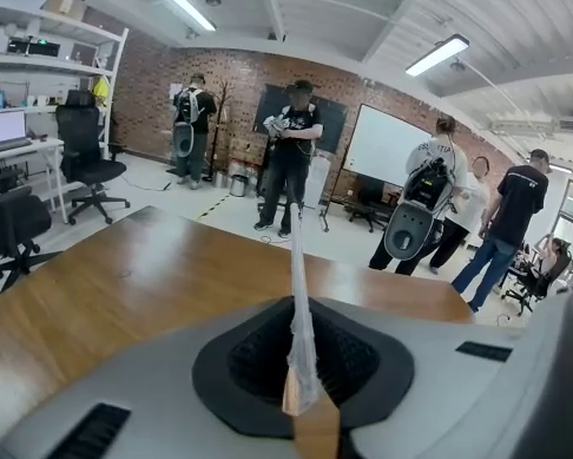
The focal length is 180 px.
<question>Depth-wise, the person at (300, 149) or point (224, 204): which comes first?</question>
<answer>The person at (300, 149).</answer>
<question>Could you estimate how far point (178, 162) is from the camera?</question>
<answer>2.32 meters.</answer>
<question>Checking: how far is point (340, 286) from my camera right now?</question>
<answer>0.38 meters.</answer>
<question>Give me the range from the camera to point (297, 53).</question>
<answer>2.16 meters.</answer>
<question>Guess how far point (191, 100) is from the lens.</question>
<answer>1.86 meters.</answer>
<question>Could you work out the distance between point (178, 162) and the person at (300, 149)?</question>
<answer>1.93 meters.</answer>
